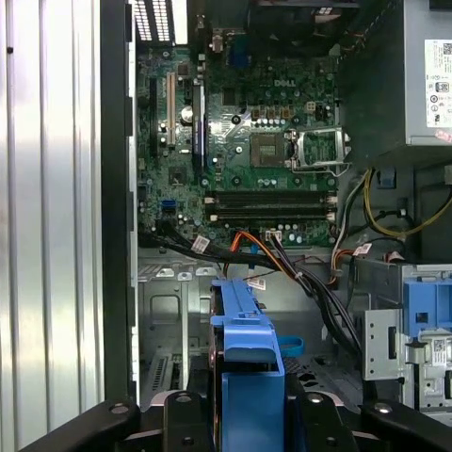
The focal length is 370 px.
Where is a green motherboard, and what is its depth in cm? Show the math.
Position in the image: (240, 174)
Opposite edges: (235, 229), (237, 61)
Size in pixels = √((237 - 235)² + (229 - 61)²) = 168 px
True size ≈ 20.6 cm
Depth = focal length × true size / size in pixels = 370 × 20.6 / 168 = 45.4 cm
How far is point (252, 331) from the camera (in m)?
0.135
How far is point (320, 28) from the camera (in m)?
0.358
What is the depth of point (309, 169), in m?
0.462
